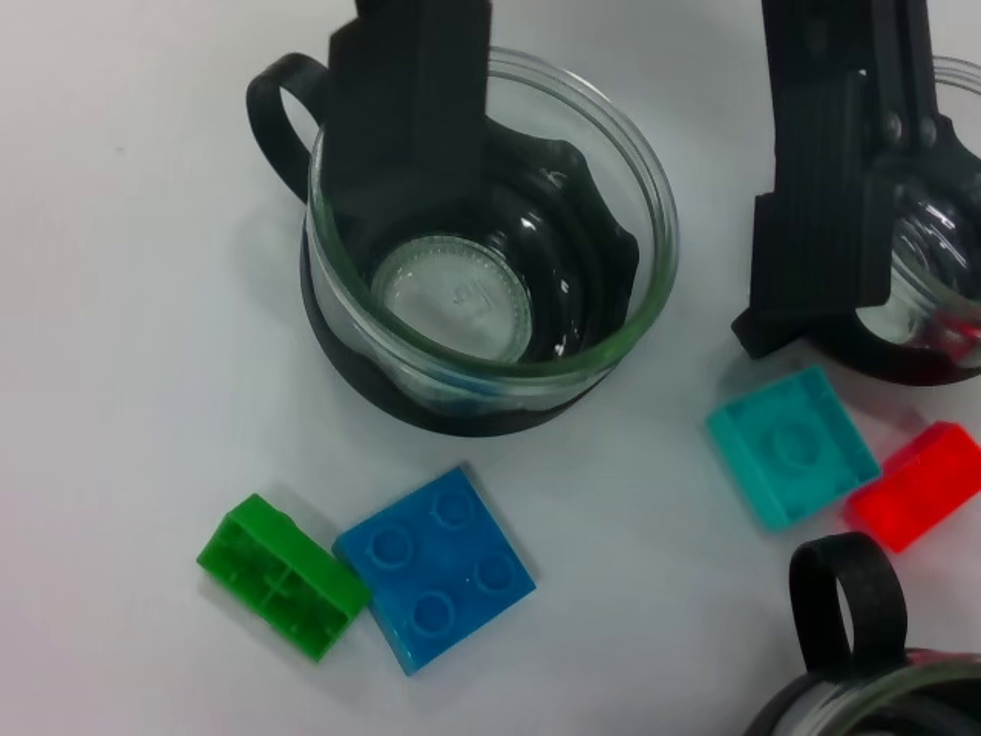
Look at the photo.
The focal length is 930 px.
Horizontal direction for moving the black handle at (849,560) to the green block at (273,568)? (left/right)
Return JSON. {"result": "left"}
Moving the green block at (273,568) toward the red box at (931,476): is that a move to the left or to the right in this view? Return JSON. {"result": "right"}
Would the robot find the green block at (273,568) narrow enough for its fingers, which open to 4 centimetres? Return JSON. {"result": true}
